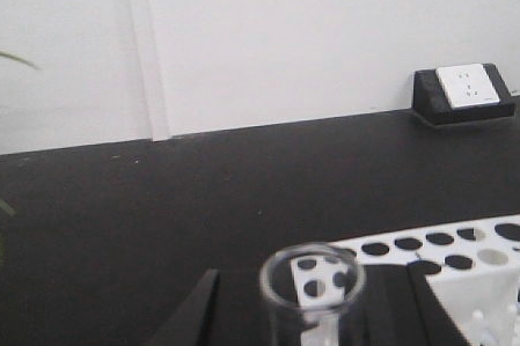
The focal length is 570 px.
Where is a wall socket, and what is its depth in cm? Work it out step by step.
Location: (468, 87)
Endpoints: (442, 88), (491, 82)
Apparent span = sqrt((491 - 442)**2 + (88 - 82)**2) = 49 px
Real span ~ 8.7 cm
Distance from the camera = focal length * real span / apparent span = 570 * 8.7 / 49 = 101.2 cm
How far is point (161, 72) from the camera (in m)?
0.87
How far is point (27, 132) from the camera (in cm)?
85.4
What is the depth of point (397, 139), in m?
0.89
